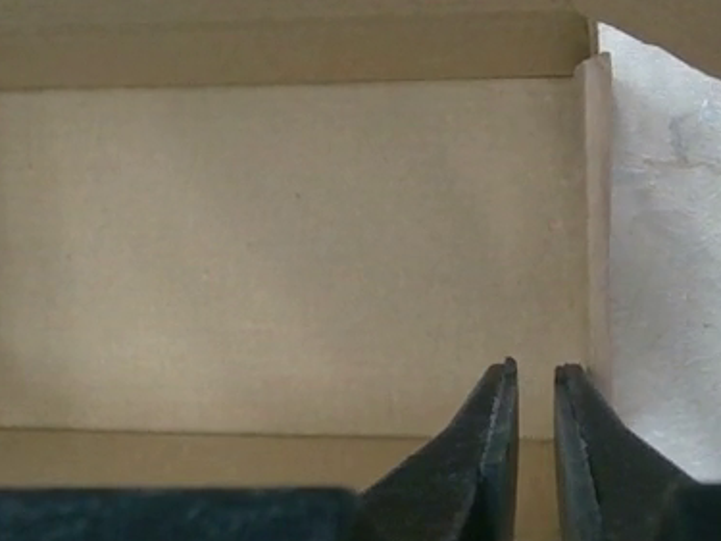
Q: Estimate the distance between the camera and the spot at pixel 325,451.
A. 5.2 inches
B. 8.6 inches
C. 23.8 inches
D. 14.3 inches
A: B
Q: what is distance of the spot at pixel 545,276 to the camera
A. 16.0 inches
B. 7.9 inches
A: B
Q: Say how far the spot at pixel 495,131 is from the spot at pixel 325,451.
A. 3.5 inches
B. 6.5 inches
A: A
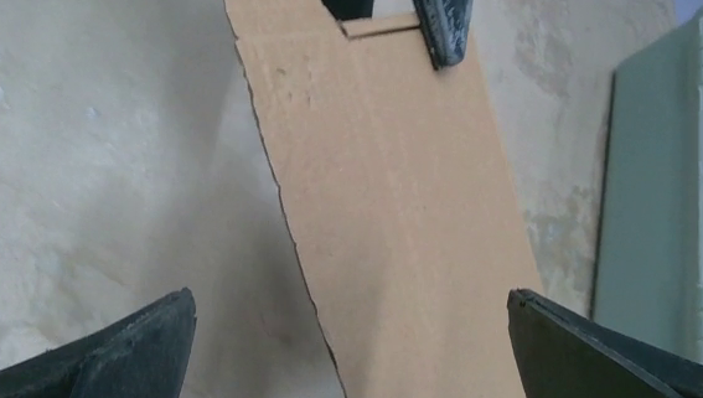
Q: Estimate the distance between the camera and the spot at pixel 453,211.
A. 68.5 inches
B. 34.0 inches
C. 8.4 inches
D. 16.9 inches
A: C
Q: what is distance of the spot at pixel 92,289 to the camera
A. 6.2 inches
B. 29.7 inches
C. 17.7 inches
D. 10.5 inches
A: D
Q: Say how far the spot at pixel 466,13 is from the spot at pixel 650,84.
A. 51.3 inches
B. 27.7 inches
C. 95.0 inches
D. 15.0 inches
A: D
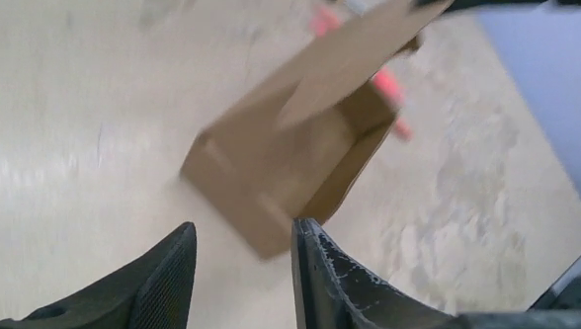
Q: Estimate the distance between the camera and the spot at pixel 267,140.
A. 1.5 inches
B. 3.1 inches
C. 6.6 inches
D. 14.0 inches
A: D
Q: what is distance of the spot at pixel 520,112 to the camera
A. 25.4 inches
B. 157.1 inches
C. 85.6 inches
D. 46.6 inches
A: A
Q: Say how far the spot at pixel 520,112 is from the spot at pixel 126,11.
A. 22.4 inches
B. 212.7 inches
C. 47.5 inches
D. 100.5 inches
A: A
